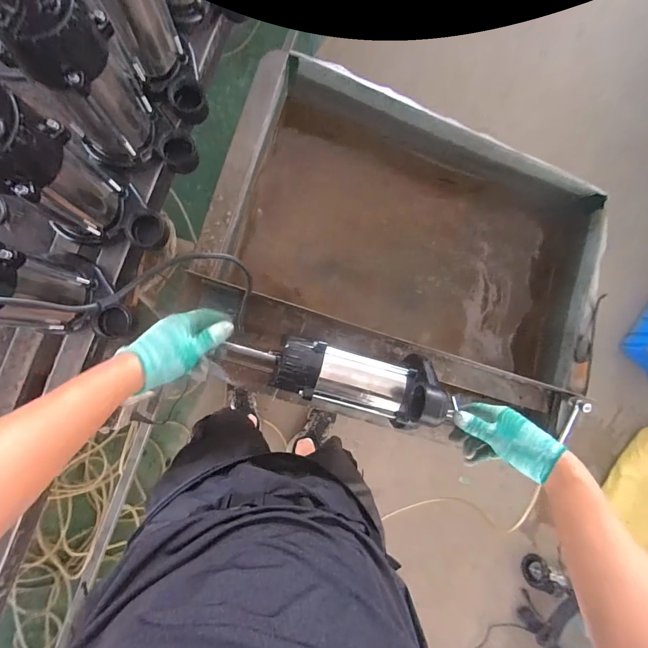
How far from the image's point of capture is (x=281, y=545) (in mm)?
311

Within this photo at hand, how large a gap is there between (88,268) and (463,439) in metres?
0.635

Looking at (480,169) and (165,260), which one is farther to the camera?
(165,260)

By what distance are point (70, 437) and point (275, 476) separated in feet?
0.733

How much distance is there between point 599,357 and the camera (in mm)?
1476

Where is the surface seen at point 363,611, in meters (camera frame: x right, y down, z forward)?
(0.032, 0.231, 0.264)

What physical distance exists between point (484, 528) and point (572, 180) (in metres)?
1.365

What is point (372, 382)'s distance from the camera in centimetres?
49.2

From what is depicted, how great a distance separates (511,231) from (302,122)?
19.95 inches

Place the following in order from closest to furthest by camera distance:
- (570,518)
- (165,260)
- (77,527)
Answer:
(570,518)
(165,260)
(77,527)

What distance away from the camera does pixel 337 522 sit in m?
0.378

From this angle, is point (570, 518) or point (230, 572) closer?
point (230, 572)

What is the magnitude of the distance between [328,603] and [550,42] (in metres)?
2.114

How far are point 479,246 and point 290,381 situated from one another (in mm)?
571

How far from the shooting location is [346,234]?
778 mm

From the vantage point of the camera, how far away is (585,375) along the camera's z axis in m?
0.624

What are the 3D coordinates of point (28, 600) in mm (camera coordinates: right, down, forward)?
(-953, 893, 1085)

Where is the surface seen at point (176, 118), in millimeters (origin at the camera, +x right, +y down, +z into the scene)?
(-233, -325, 546)

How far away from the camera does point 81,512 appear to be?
1163 mm

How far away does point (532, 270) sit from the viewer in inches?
30.08

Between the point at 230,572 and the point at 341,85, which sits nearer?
the point at 230,572

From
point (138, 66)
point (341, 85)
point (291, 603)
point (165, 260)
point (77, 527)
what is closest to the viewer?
point (291, 603)

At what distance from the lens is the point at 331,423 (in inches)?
51.20
